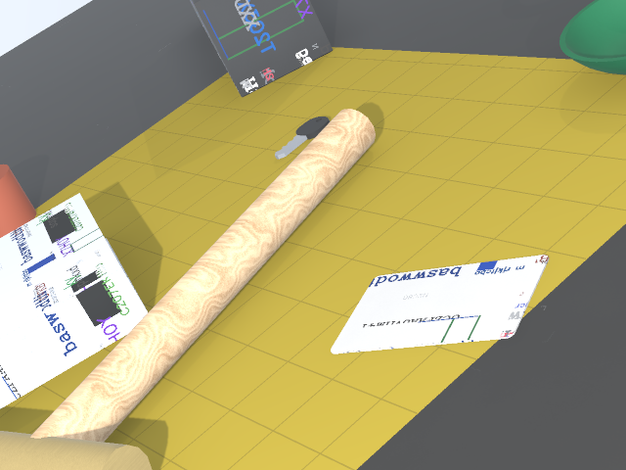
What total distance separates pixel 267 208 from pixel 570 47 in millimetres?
173

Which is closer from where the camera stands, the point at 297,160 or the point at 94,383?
the point at 94,383

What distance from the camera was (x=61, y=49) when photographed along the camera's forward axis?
1204 millimetres

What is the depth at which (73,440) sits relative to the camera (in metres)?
0.550

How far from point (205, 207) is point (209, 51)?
275mm

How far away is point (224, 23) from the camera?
866 mm

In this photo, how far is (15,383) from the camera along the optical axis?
65.7 centimetres

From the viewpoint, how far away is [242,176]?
774 millimetres

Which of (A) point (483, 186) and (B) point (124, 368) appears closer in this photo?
(B) point (124, 368)

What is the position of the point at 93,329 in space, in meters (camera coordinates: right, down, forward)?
(-0.108, 0.046, 0.661)

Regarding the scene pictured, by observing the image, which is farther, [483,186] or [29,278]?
[29,278]

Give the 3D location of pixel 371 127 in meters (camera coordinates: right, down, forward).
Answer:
(0.031, -0.057, 0.717)

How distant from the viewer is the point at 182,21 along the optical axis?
1110 mm

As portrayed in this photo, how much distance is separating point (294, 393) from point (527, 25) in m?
0.320

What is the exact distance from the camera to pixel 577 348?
19.60 inches

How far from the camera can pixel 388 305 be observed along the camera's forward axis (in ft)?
1.902

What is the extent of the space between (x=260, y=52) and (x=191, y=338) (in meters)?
0.310

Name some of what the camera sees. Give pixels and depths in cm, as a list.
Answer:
- key [303,134]: 77.8 cm
